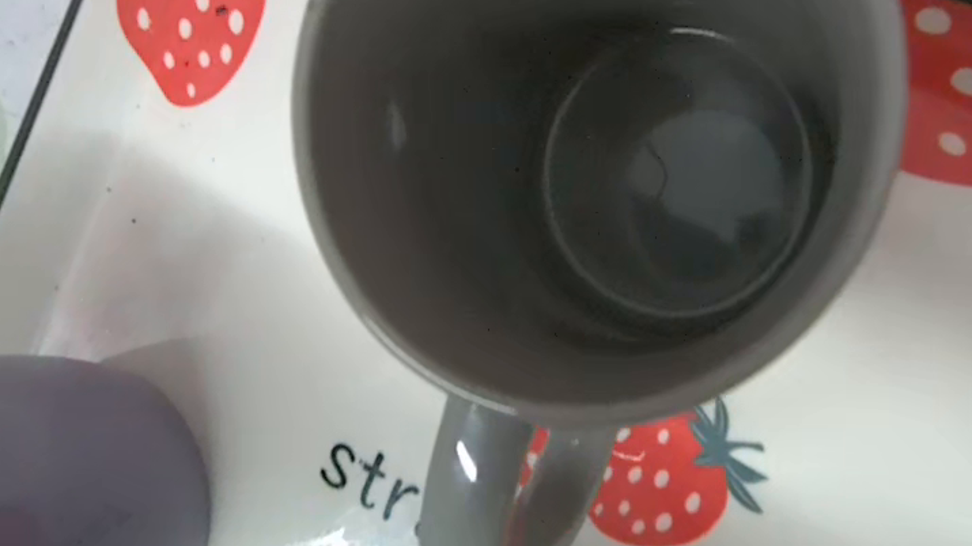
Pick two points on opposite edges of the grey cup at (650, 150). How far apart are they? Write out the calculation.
Physical size ≈ 7.6 cm
Endpoints: (325, 257), (904, 67)
Size in pixels = √((904 − 325)² + (257 − 67)²) = 609 px
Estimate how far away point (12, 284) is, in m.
0.272
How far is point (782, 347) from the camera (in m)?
0.105
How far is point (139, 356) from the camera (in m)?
0.265
